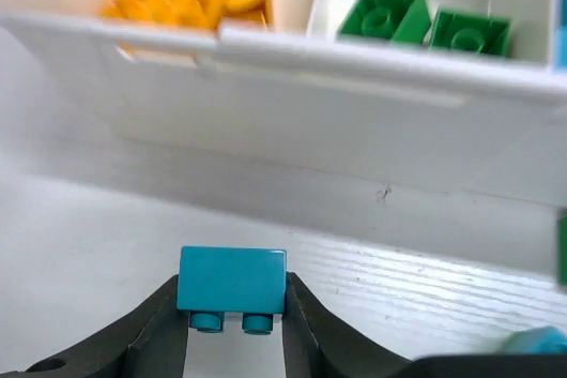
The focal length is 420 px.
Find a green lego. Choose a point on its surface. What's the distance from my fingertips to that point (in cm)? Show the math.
Where the fingertips would meet: pixel (235, 283), depth: about 14.9 cm
Green lego: pixel (396, 17), depth: about 19.5 cm
Ahead = object depth - fingertip depth = 19.5 - 14.9 = 4.6 cm
Right of the fingertips: about 7.3 cm
Down from the fingertips: about -11.8 cm
Straight-line distance = sqrt(ahead^2 + right^2 + down^2) = sqrt(4.6^2 + 7.3^2 + (-11.8)^2) = 14.6 cm
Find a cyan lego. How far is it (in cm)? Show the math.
Location: (223, 280)
Opposite edges: (177, 287), (284, 292)
Span in the image = sqrt((284 - 177)^2 + (292 - 287)^2) = 107 px
True span: about 3.1 cm
Distance = focal length * true span / span in the image = 420 * 3.1 / 107 = 12.2 cm
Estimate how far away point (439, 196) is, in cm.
20.6
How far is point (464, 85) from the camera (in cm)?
12.2
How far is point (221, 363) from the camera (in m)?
0.191
